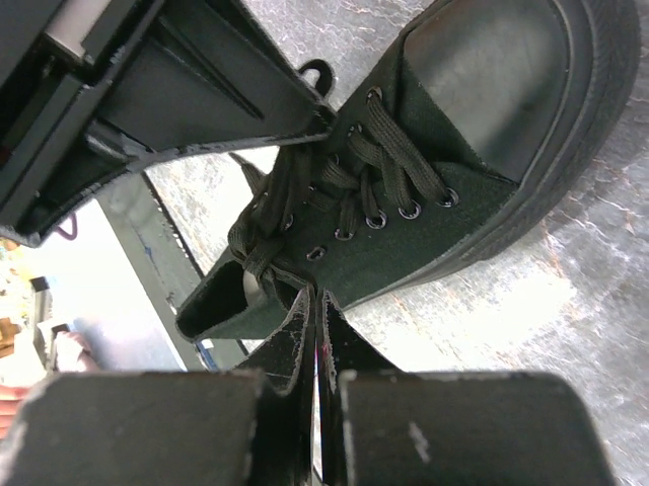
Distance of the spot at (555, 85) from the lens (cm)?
10.9
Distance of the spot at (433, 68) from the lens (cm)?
12.8
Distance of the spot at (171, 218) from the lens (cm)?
37.2
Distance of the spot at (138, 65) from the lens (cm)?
12.3
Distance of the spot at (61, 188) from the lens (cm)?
11.6
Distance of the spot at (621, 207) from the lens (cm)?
14.2
